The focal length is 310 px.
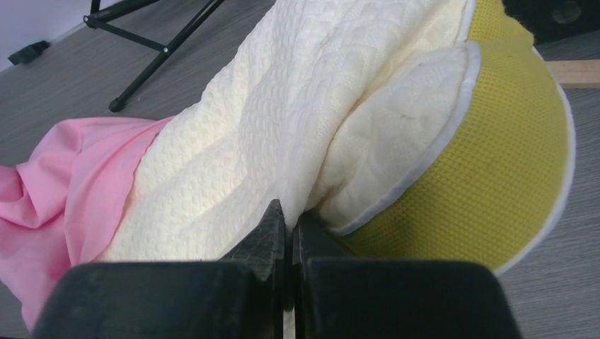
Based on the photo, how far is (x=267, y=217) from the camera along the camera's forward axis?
119 mm

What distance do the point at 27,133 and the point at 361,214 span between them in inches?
30.52

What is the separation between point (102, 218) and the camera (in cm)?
37.8

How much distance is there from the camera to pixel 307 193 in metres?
0.115

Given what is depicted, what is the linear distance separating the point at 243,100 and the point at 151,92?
285mm

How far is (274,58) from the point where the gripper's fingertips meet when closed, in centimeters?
17.1

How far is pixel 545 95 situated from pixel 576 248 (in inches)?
11.01

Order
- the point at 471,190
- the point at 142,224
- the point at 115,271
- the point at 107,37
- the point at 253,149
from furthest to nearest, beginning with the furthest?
the point at 107,37
the point at 142,224
the point at 253,149
the point at 471,190
the point at 115,271

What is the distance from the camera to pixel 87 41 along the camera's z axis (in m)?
0.600

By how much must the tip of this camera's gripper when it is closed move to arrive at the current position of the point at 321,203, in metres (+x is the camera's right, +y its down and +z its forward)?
(0.013, -0.006, -0.027)

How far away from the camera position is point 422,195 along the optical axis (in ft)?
0.330

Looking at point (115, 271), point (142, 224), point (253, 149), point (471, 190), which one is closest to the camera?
point (115, 271)

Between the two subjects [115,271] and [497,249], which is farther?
[497,249]

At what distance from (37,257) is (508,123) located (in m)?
0.590

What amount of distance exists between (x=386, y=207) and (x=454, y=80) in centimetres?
4.7

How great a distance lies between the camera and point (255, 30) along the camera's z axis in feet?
1.025

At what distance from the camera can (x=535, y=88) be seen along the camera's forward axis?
99 millimetres

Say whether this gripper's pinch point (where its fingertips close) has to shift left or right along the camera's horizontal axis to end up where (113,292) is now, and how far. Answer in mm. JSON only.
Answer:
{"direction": "left", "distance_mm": 17}

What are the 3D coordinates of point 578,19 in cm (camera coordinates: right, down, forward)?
(26.4, -14.5, 28.5)

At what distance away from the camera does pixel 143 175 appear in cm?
36.3

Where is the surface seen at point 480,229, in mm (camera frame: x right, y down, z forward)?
(59, 18, 97)

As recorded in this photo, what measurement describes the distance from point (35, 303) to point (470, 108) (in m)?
0.576

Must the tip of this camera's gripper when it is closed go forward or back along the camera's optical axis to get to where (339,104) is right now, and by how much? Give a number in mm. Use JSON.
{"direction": "back", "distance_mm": 34}

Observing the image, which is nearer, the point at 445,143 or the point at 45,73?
the point at 445,143

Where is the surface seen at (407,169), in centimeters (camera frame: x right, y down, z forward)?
(3.6, -0.1, 10.0)

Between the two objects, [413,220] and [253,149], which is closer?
[413,220]

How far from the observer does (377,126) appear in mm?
109
